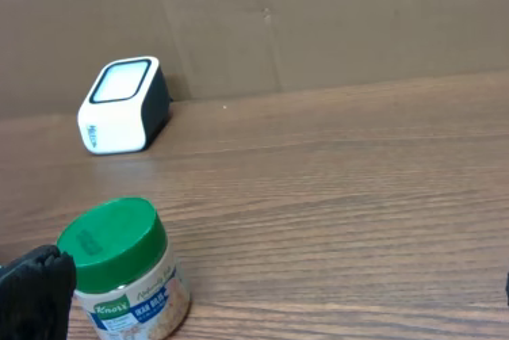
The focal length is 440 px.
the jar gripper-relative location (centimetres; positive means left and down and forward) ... (11, 15, 13)
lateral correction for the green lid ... left
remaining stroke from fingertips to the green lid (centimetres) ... 15
